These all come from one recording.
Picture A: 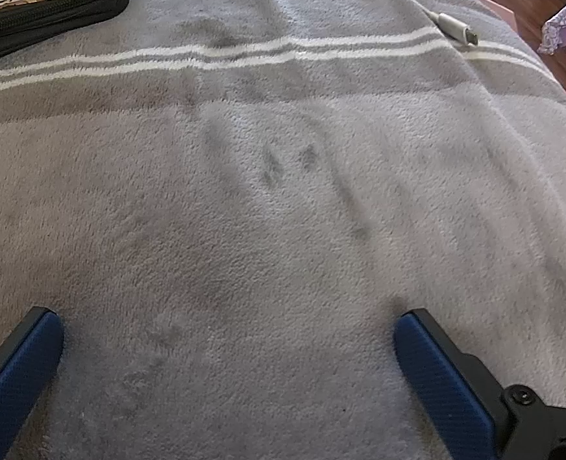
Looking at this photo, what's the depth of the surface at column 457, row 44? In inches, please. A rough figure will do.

About 10 inches

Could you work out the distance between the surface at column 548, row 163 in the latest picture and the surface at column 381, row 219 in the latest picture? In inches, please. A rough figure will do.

About 5 inches

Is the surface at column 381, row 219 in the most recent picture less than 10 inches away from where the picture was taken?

Yes

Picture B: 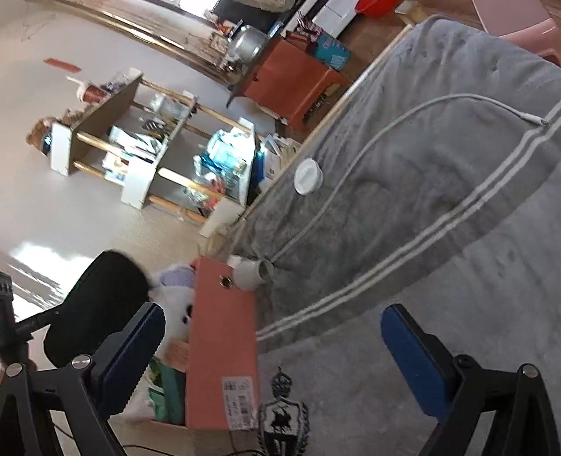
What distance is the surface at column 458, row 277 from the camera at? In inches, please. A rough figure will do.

About 9 inches

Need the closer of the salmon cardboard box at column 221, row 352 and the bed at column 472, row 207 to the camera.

The bed

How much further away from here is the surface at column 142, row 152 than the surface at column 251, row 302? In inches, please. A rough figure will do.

About 10 inches

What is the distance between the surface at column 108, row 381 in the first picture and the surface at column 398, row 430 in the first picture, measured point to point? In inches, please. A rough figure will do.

About 4 inches

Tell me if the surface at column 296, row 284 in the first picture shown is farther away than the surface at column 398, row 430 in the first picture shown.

Yes

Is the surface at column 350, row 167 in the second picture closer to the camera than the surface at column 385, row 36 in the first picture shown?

No

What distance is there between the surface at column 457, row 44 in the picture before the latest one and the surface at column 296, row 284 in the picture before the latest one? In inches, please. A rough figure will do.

About 9 inches

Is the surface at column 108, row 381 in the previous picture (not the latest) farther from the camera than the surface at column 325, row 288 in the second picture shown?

No

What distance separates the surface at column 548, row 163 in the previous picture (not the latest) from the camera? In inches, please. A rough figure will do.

About 8 inches

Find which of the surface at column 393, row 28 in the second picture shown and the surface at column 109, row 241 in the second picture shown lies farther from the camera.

The surface at column 393, row 28 in the second picture shown

